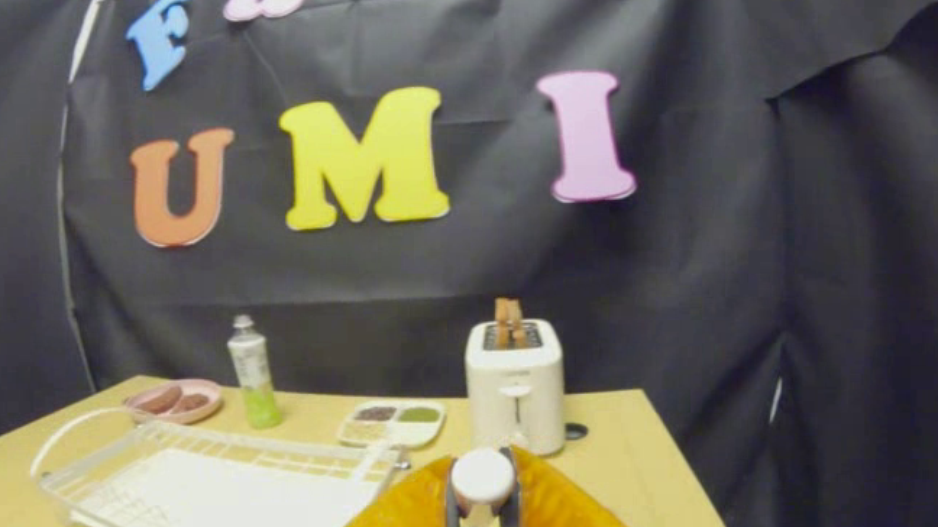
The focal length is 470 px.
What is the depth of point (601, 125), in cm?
88.2
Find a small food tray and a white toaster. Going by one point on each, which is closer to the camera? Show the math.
Small food tray: pixel (390, 423), depth ≈ 70.1 cm
White toaster: pixel (511, 375), depth ≈ 56.6 cm
Compare the depths: 56.6 < 70.1
Closer to the camera: white toaster
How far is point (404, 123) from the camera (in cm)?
89.6
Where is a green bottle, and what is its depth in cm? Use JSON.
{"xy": [248, 343], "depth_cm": 67.7}
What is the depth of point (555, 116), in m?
0.89
